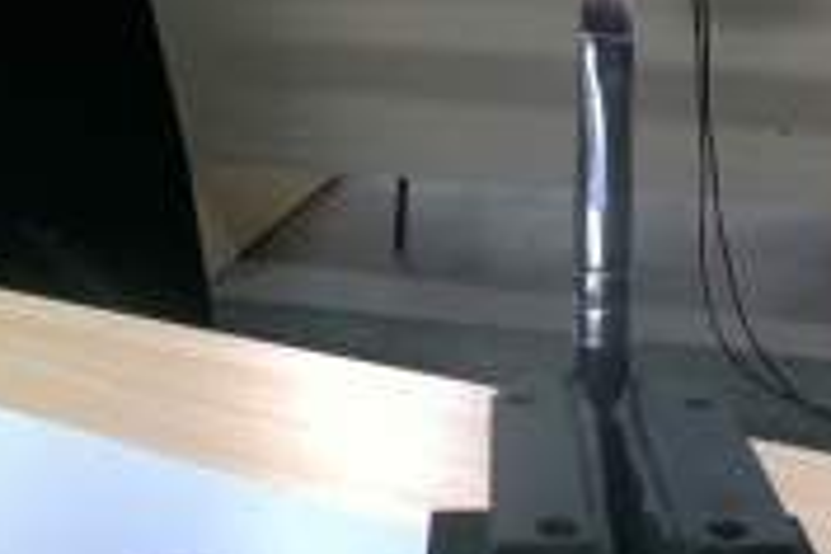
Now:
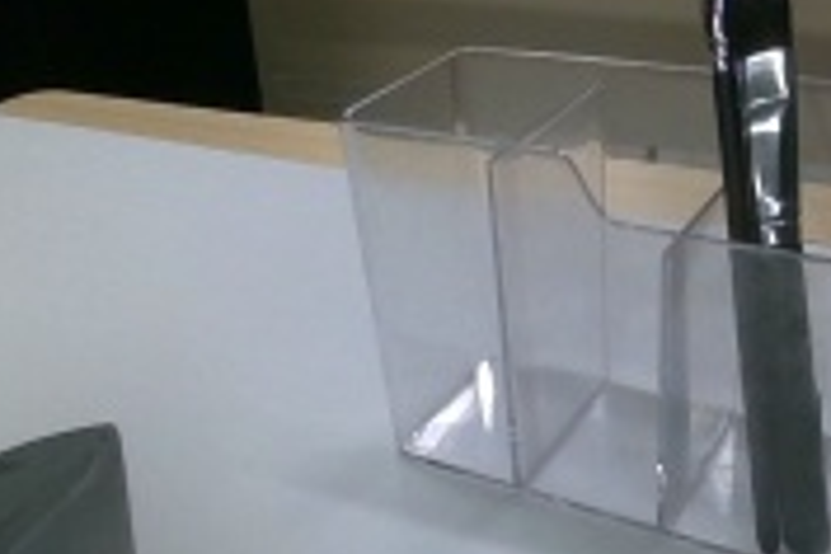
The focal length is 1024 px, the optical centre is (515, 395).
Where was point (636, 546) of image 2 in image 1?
out of view
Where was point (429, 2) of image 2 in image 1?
[369, 47]
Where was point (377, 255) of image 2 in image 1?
out of view
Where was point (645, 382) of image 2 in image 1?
out of view
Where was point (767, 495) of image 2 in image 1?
out of view
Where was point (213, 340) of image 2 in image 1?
out of view
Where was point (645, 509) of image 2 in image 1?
out of view
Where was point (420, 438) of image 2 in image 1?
out of view
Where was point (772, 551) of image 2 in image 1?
out of view
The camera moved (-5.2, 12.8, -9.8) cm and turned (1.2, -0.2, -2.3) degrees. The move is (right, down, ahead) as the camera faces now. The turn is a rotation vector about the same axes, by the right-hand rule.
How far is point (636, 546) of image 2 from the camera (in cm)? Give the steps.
Match in image 1: out of view, so can't triangulate
Depth ≈ 25.7 cm
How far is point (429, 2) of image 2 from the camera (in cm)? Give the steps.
Match in image 1: (369, 47)
Lens distortion: small
With the camera's turn undone = (369, 47) rotated by (-1.2, 0.2, 2.3) degrees = (387, 65)
Disparity in y = 65 − 2 = 63 px
Pixels from centre = 65 − 395 = -330 px
Depth = (focal length × move down − pixels from centre × move ahead) ÷ disparity = (1024 × 12.8 − (-330) × (-9.8)) ÷ 63 = (13107.2 − 3234) ÷ 63 = 9873.2 ÷ 63 = 156.7 cm
